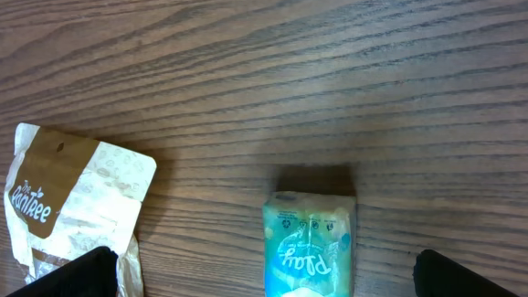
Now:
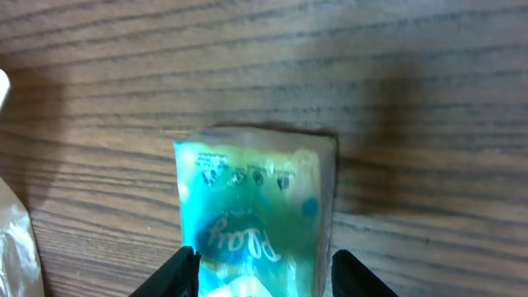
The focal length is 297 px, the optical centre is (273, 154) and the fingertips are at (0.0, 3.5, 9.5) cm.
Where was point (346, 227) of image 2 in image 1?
[359, 246]
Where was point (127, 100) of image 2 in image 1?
[217, 170]
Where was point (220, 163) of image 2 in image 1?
[292, 216]
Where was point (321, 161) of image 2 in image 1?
[349, 213]
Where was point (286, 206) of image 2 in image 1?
[332, 240]
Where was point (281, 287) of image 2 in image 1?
[330, 289]
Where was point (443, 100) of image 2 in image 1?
[410, 171]
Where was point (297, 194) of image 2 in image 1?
[338, 232]
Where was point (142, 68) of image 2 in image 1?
[229, 151]
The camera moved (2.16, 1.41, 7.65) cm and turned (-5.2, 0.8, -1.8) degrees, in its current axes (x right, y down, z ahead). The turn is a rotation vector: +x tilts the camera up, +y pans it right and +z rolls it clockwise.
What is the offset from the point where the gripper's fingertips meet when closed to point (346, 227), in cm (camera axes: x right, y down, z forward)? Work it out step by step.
Same point in image 1: (359, 246)
Lens distortion: small
With the camera's turn undone = (359, 246) rotated by (5.2, -0.8, 1.8) degrees = (350, 219)
Parallax in y = 219 - 227 = -8 px, too small to triangulate
Estimated depth: about 11.4 cm
Right of the camera = (x - centre x) * depth / focal length = (346 - 273) * 11.4 / 297 = 2.8 cm
Down from the camera = (y - centre y) * depth / focal length = (227 - 154) * 11.4 / 297 = 2.8 cm
Offset = (right, down, depth) - fingertips = (2.8, 2.8, 11.4) - (0.0, 3.5, 9.5) = (2.8, -0.7, 1.9) cm
If I closed now, would that point be between the fingertips? no
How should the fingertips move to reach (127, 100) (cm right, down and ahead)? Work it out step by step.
Same point in image 1: (217, 170)
Lens distortion: small
With the camera's turn undone = (217, 170) rotated by (5.2, -0.8, 1.8) degrees = (213, 141)
Parallax in x = 213 - 127 = 86 px
Pixels from centre = 213 - 273 = -60 px
Depth = (focal length * move right - pixels from centre * move ahead) / parallax = (297 * 2.16 - (-60) * 7.65) / 86 = (641.52 - (-459)) / 86 = 1100.52 / 86 = 12.8 cm
Right of the camera = (x - centre x) * depth / focal length = (127 - 273) * 12.8 / 297 = -6.3 cm
Down from the camera = (y - centre y) * depth / focal length = (100 - 154) * 12.8 / 297 = -2.3 cm
Offset = (right, down, depth) - fingertips = (-6.3, -2.3, 12.8) - (0.0, 3.5, 9.5) = (-6.3, -5.8, 3.3) cm
If I closed now, would that point be between the fingertips? no
